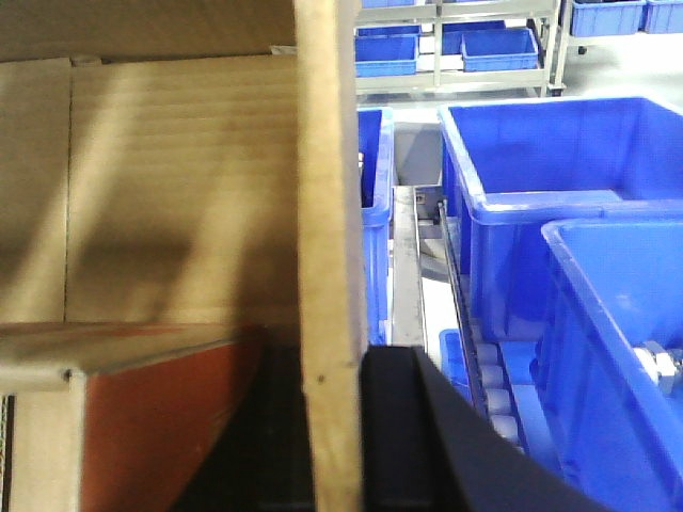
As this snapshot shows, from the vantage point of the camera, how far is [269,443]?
0.277 feet

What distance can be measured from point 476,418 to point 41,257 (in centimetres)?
26.6

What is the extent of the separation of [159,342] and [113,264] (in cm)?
11.7

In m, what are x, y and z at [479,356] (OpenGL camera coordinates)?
(0.154, -0.131, -0.589)

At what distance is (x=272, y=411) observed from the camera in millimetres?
90

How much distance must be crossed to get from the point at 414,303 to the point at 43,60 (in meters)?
0.481

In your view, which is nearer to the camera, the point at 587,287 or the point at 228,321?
the point at 228,321

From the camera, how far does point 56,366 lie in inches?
4.79

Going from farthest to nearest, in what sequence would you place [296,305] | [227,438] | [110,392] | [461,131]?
[461,131] → [296,305] → [110,392] → [227,438]

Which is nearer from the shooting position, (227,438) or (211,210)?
(227,438)

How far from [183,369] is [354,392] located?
0.342 ft

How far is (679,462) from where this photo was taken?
25.0 centimetres

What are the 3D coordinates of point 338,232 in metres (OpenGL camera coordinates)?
(0.000, 0.001, -0.077)

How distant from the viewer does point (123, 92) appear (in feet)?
0.915

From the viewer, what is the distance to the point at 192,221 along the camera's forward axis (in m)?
0.271

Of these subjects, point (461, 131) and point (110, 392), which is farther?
point (461, 131)

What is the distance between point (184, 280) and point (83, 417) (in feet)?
0.502

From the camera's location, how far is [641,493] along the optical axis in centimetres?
31.6

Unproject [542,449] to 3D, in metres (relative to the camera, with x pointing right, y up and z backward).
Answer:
(0.180, -0.188, -0.475)

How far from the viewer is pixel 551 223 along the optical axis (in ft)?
1.622

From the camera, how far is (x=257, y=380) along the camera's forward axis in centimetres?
9.8

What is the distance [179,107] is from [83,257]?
9.3cm

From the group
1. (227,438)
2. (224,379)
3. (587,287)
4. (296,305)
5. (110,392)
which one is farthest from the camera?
(587,287)
